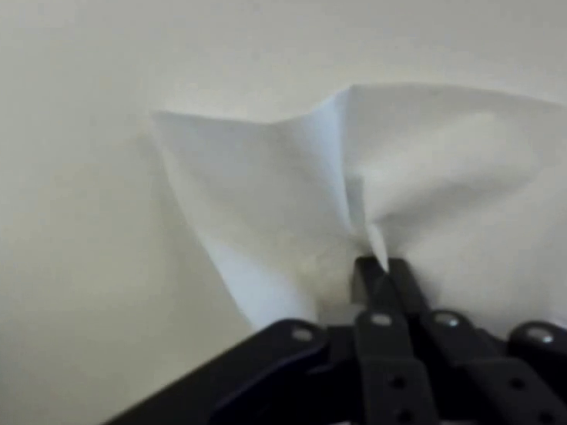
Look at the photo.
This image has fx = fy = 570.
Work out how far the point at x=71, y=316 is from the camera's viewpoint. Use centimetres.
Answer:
~17.2 centimetres.
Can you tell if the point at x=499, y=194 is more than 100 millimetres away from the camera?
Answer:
Yes.
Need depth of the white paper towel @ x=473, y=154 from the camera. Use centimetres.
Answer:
~16.2 centimetres.
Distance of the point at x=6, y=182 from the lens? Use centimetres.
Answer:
~16.4 centimetres.
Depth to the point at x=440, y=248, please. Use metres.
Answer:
~0.166 metres.
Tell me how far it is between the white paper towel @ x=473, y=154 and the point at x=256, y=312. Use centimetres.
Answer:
~7.8 centimetres.
